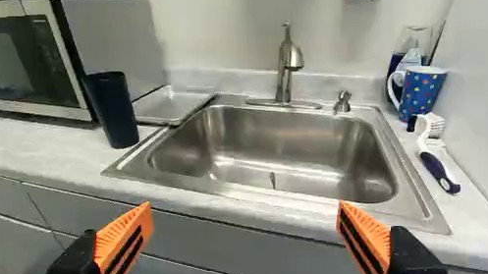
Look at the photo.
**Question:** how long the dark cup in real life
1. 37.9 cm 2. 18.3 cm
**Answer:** 2

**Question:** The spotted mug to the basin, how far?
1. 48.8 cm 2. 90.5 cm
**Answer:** 1

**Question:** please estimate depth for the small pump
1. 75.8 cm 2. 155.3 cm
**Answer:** 1

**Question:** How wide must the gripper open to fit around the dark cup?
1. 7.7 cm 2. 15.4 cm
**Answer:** 1

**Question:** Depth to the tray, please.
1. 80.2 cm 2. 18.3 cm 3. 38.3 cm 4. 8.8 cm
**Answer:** 1

